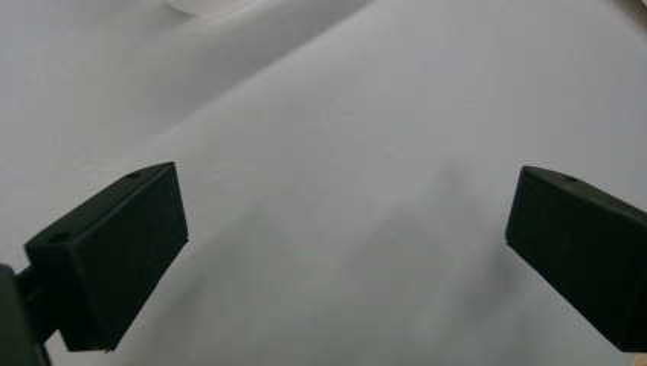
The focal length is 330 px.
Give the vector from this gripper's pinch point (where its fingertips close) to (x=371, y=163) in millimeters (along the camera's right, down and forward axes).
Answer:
(9, -9, 17)

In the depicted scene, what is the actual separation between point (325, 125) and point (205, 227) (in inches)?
2.41

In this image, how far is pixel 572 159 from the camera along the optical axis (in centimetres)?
13.0

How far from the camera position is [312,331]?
105 mm

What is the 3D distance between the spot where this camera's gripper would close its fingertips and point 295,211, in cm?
2.4

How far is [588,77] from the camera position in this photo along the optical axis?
14.7cm

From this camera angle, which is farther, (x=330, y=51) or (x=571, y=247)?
(x=330, y=51)

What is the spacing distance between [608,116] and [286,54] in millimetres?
141

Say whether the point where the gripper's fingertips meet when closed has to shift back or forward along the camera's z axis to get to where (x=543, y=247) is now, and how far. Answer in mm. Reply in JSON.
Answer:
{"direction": "back", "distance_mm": 32}

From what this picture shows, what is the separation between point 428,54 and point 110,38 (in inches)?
5.88

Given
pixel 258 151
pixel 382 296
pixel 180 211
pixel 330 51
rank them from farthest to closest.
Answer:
pixel 330 51
pixel 258 151
pixel 382 296
pixel 180 211

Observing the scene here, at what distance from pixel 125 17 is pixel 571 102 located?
210mm

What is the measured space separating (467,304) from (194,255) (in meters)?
0.093

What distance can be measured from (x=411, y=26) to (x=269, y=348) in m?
0.151

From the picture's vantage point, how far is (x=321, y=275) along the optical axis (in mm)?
112

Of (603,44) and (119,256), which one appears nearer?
(119,256)

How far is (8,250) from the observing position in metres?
0.116

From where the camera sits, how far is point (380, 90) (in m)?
0.143

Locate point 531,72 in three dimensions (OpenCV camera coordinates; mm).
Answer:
(94, -50, 148)

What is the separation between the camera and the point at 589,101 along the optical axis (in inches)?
5.59

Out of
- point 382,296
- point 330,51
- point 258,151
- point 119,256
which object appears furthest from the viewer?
point 330,51

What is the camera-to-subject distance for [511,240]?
91 millimetres

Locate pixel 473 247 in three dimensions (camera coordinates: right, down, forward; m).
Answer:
(0.053, 0.023, 0.116)

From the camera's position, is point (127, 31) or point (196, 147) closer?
point (196, 147)

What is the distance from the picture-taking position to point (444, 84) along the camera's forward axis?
145mm

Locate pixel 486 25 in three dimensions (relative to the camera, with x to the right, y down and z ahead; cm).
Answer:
(7.9, -7.7, 16.0)

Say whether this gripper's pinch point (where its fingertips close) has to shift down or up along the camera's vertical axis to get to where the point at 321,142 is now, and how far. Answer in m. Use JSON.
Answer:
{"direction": "up", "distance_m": 0.018}
